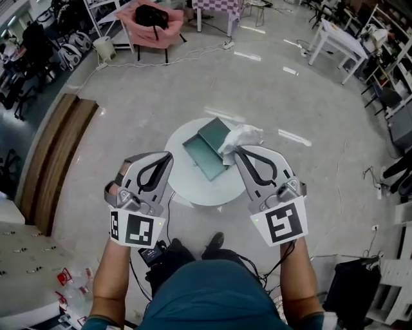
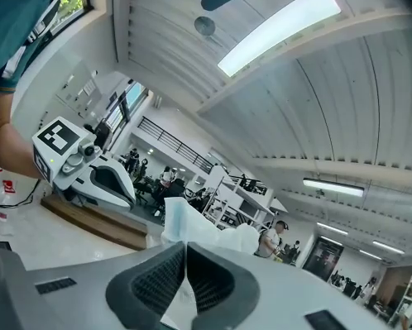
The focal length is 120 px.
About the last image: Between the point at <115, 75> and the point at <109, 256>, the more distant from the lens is the point at <115, 75>.
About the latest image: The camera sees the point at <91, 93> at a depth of 1.24 metres.
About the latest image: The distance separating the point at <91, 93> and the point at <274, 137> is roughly 3.28 metres.
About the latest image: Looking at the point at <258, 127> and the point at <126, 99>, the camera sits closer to the point at <258, 127>.
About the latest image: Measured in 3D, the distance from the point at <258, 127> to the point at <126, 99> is 4.80 metres.
